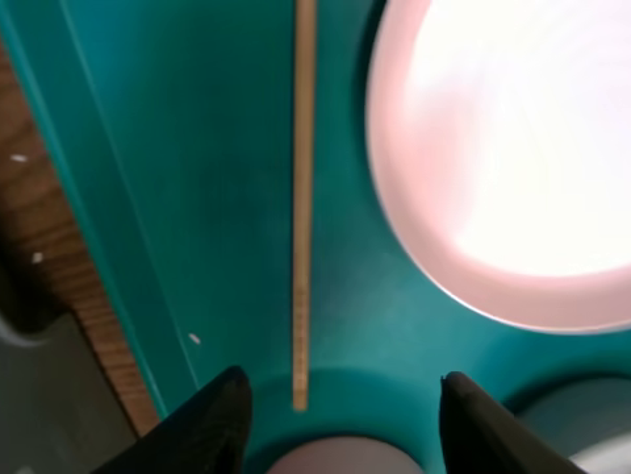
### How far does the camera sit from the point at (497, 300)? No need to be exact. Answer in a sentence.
I'd estimate 175 mm.

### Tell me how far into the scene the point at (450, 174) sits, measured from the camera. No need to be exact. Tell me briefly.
Estimated at 160 mm.

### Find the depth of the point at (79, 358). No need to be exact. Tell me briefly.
Close to 209 mm.

